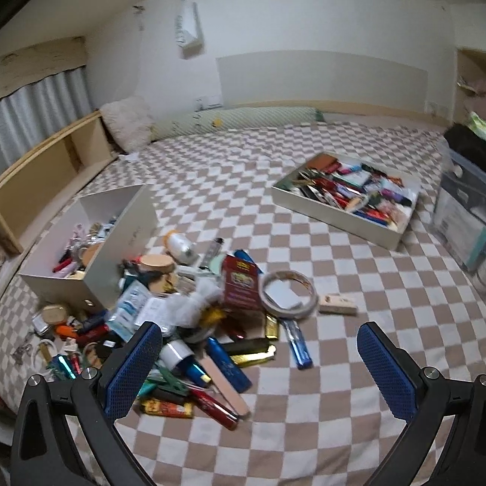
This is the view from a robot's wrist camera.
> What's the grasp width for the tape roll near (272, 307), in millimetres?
It measures about 88 mm.
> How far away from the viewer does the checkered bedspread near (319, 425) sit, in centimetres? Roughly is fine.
Its depth is about 21 cm.
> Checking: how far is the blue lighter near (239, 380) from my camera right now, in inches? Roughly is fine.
Maybe 10 in.
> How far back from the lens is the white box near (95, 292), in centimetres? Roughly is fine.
Around 31 cm.
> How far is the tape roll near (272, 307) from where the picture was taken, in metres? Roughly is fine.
Estimated at 0.32 m.
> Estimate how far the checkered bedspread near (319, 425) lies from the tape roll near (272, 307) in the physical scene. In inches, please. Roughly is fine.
The distance is about 7 in.
